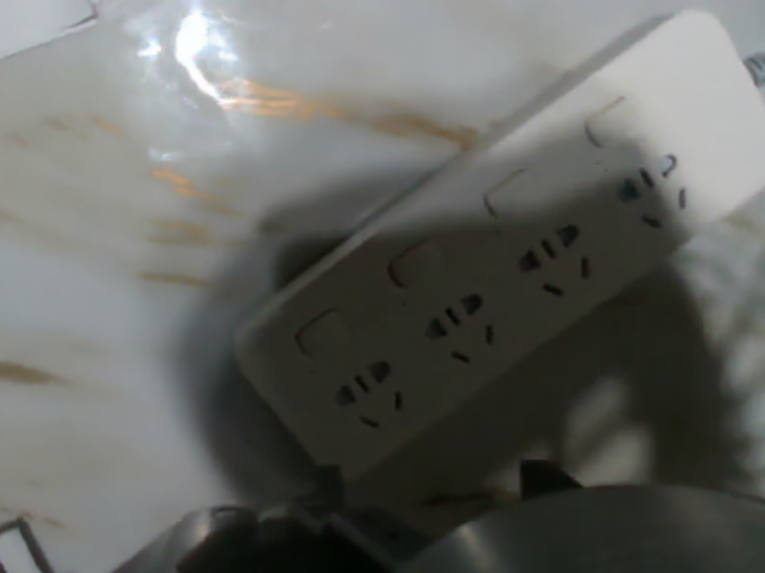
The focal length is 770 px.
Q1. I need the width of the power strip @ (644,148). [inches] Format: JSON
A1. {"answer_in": 2.9}

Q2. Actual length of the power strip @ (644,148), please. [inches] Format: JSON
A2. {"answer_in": 8.1}

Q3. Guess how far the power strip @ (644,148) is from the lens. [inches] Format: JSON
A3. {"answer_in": 10.9}

